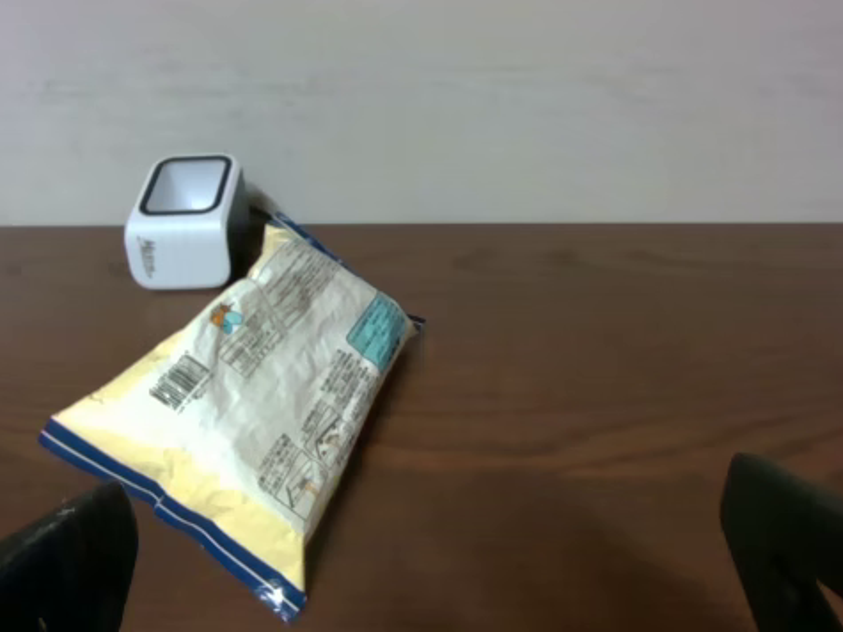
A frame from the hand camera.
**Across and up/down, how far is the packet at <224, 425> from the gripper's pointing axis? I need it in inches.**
left by 3.4, down by 3.3

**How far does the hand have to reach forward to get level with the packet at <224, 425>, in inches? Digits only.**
5.6

